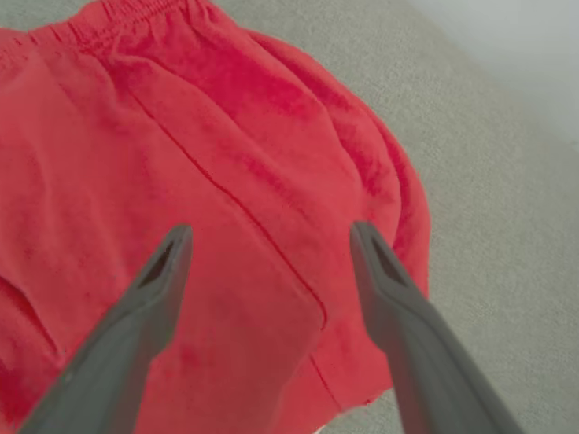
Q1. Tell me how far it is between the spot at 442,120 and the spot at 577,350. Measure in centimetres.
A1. 21

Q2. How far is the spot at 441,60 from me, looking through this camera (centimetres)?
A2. 33

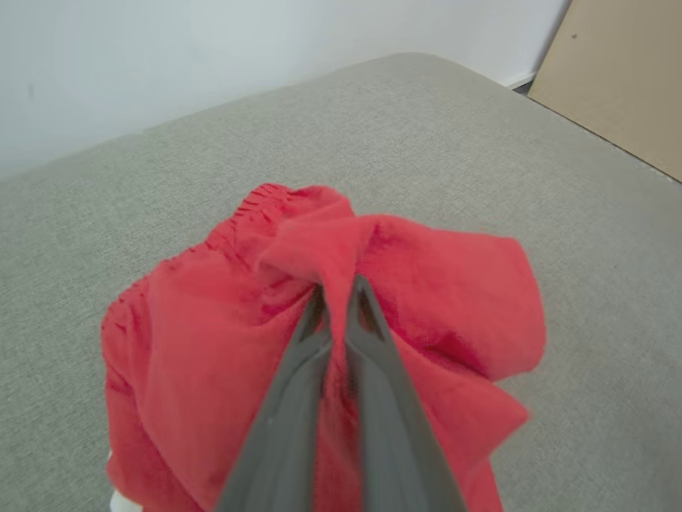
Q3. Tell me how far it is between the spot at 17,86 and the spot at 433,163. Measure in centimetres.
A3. 41

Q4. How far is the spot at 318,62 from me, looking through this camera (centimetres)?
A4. 60

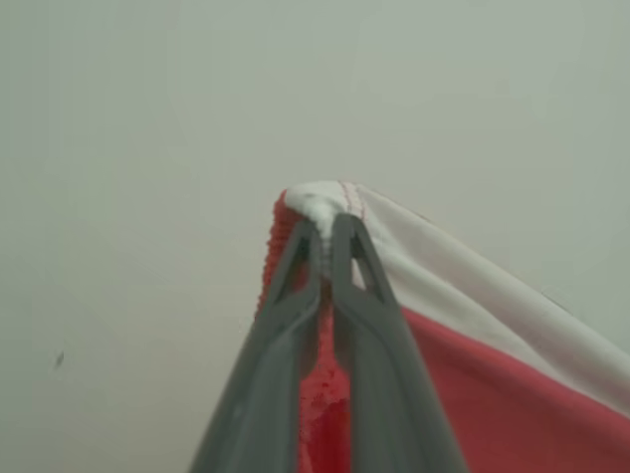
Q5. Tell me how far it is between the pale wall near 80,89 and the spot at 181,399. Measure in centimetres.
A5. 20

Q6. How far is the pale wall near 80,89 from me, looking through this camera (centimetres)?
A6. 27

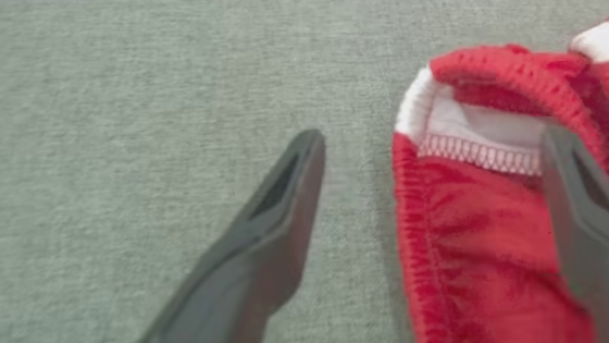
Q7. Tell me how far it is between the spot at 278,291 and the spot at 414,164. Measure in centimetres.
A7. 6

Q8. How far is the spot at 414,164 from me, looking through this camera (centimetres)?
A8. 14

